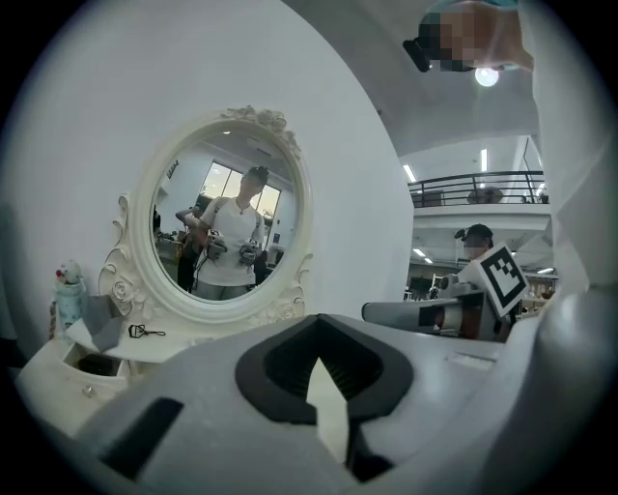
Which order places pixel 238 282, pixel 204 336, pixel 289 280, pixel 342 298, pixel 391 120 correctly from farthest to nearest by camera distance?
1. pixel 391 120
2. pixel 342 298
3. pixel 289 280
4. pixel 238 282
5. pixel 204 336

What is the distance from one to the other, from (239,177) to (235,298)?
1.294 feet

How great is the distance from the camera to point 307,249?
0.534 meters

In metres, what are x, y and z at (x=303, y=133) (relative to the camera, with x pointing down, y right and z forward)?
(-0.446, -0.039, 0.501)

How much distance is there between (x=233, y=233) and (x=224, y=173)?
194mm

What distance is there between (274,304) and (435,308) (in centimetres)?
46.1

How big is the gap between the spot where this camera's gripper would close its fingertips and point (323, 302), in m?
0.534

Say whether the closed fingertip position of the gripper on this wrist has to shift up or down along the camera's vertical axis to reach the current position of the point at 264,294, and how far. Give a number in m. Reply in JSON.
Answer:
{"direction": "down", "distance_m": 0.105}

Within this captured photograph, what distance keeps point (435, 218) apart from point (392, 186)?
7.908ft

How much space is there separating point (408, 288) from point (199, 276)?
7.088 meters

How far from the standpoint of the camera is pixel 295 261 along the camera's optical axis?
0.506 meters

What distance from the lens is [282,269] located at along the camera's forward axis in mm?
491

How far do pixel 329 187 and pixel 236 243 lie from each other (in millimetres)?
431

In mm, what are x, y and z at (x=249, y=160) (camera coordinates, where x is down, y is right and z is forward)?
(-286, -216, 433)

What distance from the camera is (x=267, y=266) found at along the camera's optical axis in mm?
499

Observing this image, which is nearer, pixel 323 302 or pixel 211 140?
pixel 211 140

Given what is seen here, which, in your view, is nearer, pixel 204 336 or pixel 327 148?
pixel 204 336

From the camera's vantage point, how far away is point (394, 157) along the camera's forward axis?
1.145m

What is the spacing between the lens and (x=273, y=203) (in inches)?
19.74

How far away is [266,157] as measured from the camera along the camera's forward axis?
0.459 metres

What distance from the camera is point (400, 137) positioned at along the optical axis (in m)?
3.227

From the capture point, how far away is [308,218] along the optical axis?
529 millimetres

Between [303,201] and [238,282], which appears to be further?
[303,201]

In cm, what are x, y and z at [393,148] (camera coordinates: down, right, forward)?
(-92.6, 76.3, 114.3)

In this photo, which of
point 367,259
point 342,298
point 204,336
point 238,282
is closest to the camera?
point 204,336

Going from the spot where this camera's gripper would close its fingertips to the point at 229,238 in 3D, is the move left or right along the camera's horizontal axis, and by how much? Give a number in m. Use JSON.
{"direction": "left", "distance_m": 0.271}

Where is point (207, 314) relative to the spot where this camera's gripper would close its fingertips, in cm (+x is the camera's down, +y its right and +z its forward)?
(14.0, -30.3, 22.3)
